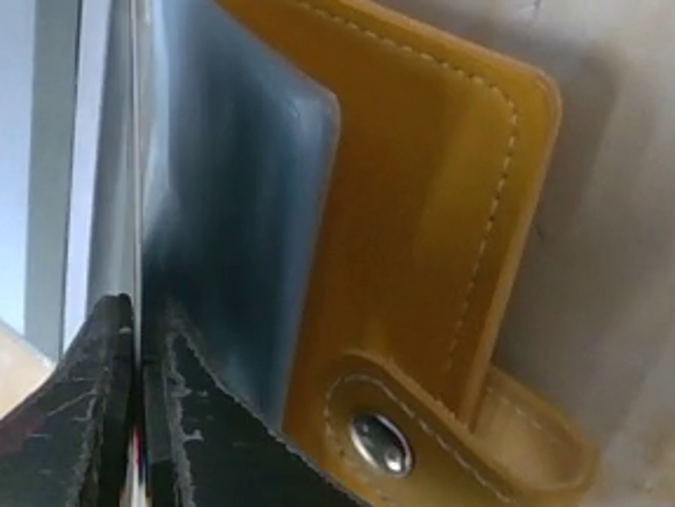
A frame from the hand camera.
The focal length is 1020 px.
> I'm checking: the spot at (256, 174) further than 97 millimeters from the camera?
yes
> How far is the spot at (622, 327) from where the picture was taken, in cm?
13.4 centimeters or so.
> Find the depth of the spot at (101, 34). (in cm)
Approximately 16.7 centimeters.
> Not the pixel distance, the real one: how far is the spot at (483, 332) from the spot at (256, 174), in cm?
Close to 3.5 centimeters.
